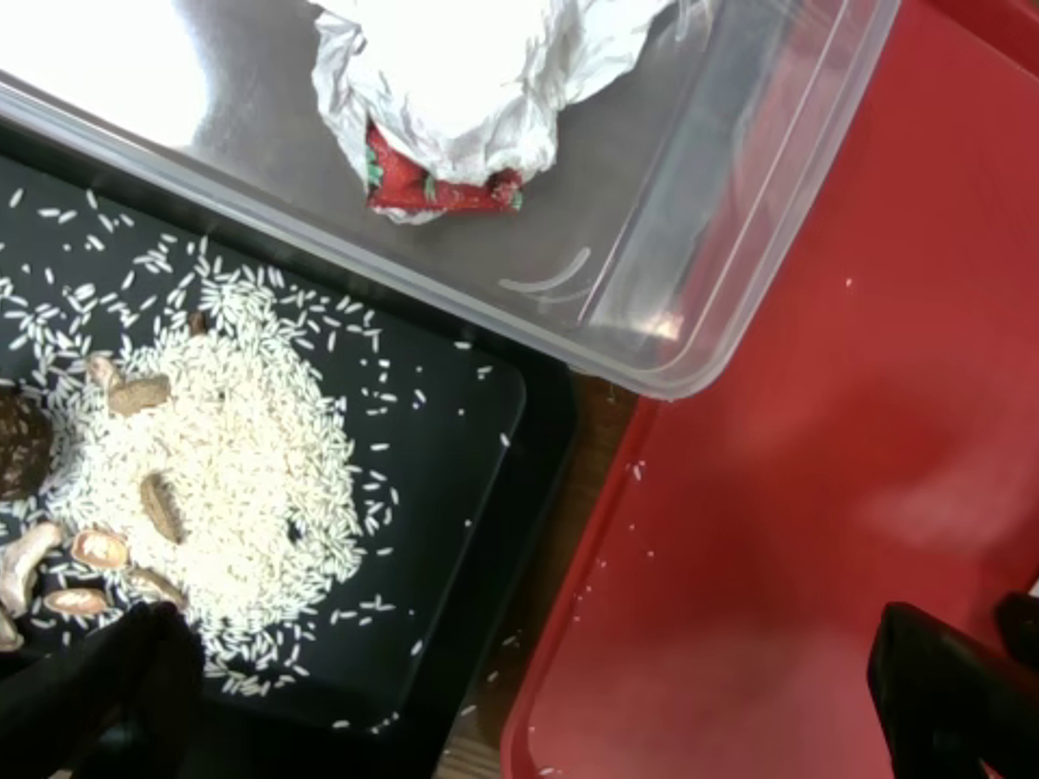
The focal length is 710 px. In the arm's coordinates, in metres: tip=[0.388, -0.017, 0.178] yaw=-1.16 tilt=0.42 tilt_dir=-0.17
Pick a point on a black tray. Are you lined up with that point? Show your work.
Black tray: pixel (492, 433)
Spot straight below the gripper: (420, 424)
Error right in the picture: about 0.028 m
Error up in the picture: about -0.005 m
Picture right, in the arm's axes = (cos(yaw), sin(yaw)) = (cos(-1.16), sin(-1.16)) = (0.399, -0.917)
Picture up, in the arm's axes = (-sin(yaw), cos(yaw)) = (0.917, 0.399)
Move = error right * picture right + error up * picture up = 0.028 * (0.399, -0.917) + (-0.005) * (0.917, 0.399) = (0.007, -0.028) m
Target = tip + move = (0.388, -0.017) + (0.007, -0.028) = (0.395, -0.045) m
Length of the move = sqrt(0.007^2 + (-0.028)^2) = 0.029 m
Lined up (within 0.02 m)? 0.029 >= 0.02, so no
